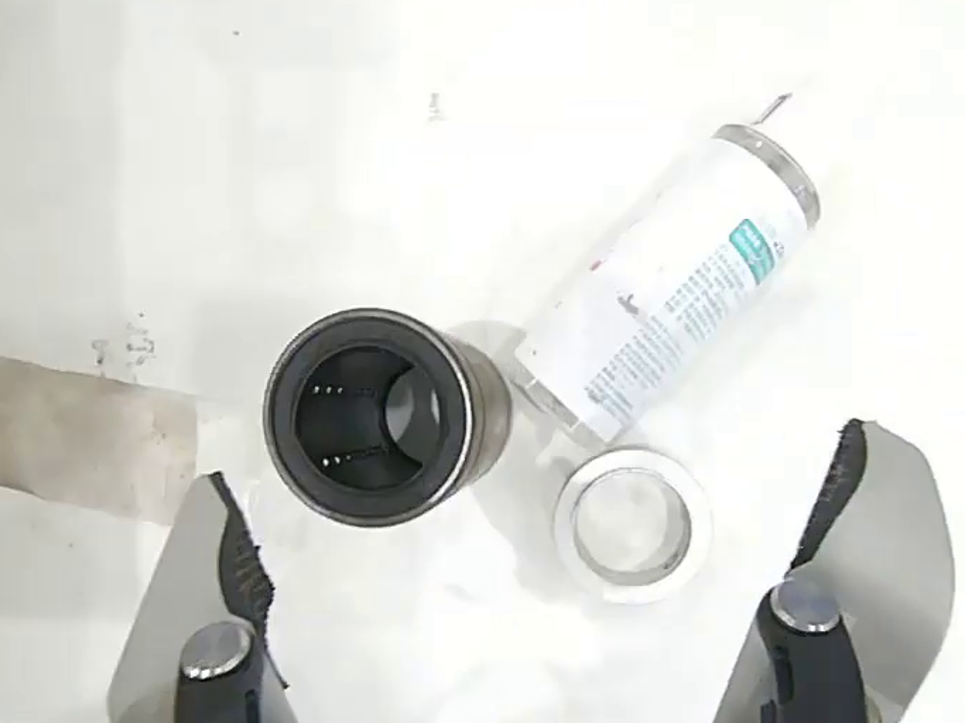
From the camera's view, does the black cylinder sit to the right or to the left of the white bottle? left
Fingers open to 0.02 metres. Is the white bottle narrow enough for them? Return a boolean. false
